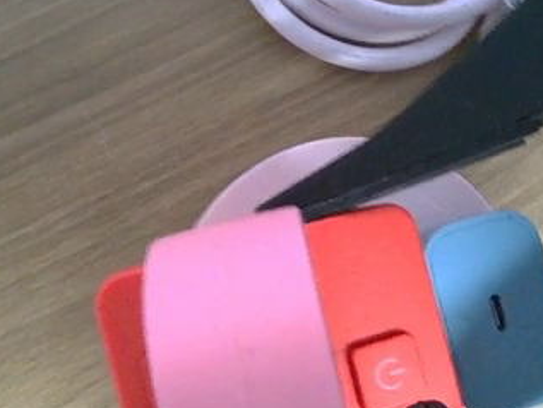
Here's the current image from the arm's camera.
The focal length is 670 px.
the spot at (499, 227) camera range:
0.14m.
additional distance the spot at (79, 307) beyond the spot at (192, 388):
0.12m.
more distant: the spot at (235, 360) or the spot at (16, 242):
The spot at (16, 242).
